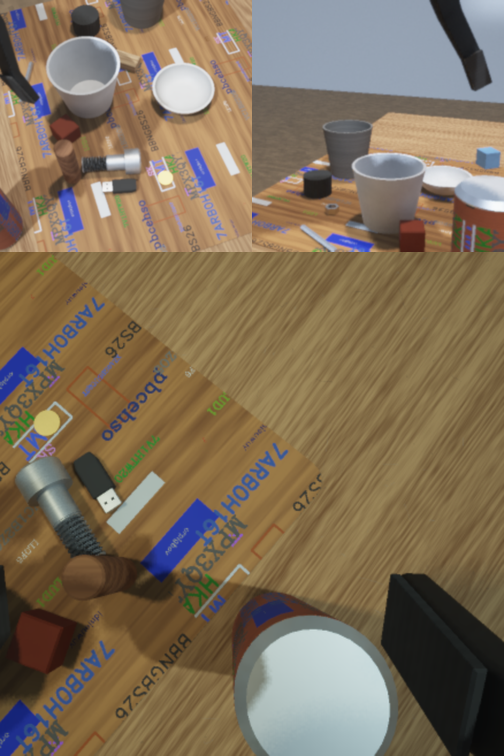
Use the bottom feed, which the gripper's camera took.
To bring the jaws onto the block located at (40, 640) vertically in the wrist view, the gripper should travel 10.4 centimeters down.
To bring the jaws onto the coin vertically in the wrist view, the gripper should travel 1.0 centimeters up.
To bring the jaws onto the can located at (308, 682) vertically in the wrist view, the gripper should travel 4.8 centimeters down.
